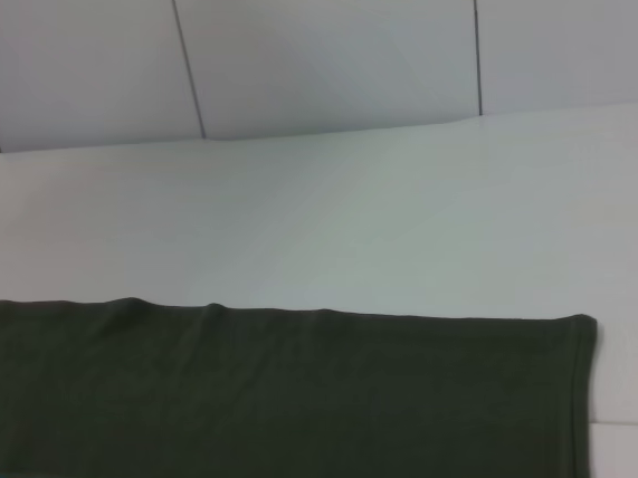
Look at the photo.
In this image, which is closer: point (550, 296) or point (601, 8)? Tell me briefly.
Point (550, 296), by the look of it.
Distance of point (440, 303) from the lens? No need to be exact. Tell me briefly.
That's 0.45 m.
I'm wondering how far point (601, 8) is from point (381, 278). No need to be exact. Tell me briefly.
Around 0.46 m, point to point.
